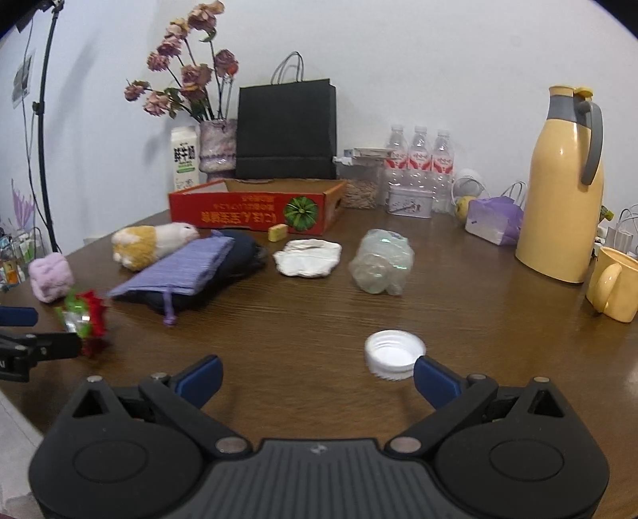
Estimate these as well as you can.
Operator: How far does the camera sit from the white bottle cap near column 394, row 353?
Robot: 19.5 cm
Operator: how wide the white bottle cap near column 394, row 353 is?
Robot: 4.2 cm
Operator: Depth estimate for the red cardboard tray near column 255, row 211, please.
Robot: 49.3 cm
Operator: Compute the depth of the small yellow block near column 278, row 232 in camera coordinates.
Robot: 45.5 cm
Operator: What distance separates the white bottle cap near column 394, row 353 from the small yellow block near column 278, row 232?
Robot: 31.4 cm
